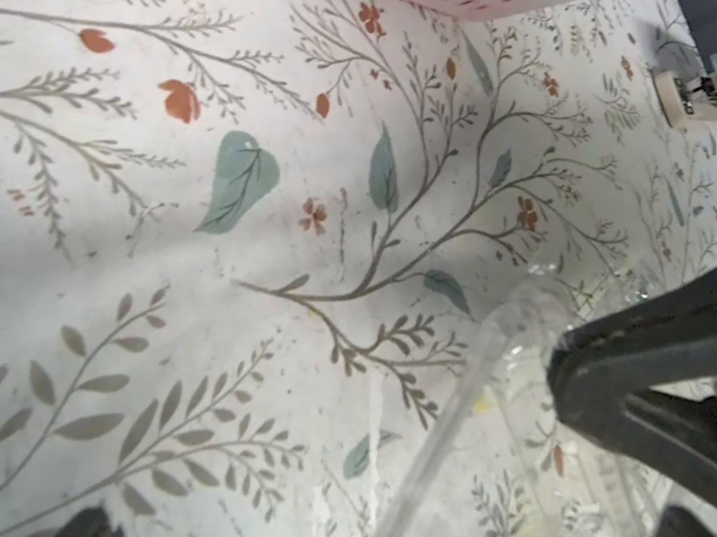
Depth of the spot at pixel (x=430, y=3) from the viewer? roughly 24.8 cm
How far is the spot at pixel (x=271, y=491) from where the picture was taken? roughly 16.6 cm
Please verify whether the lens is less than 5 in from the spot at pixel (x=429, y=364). no
